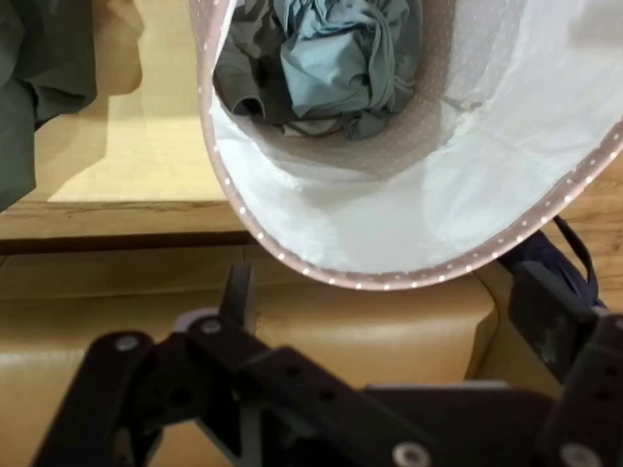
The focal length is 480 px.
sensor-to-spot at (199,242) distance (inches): 51.6
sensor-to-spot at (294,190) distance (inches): 19.9
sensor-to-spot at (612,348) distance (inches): 4.1
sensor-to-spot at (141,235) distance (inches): 50.3
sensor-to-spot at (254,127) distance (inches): 24.4
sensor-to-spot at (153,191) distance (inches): 31.7
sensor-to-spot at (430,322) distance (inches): 42.8
